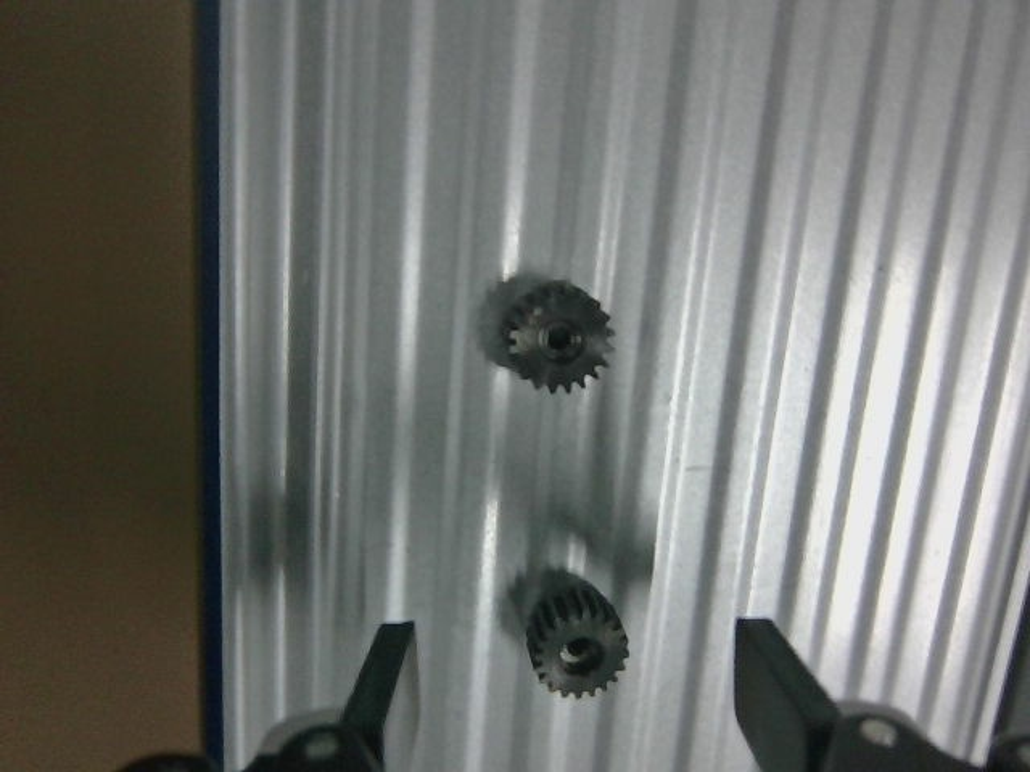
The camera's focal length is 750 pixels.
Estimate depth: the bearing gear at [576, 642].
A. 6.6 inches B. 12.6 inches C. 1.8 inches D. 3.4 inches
A
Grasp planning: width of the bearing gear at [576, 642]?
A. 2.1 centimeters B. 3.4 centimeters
A
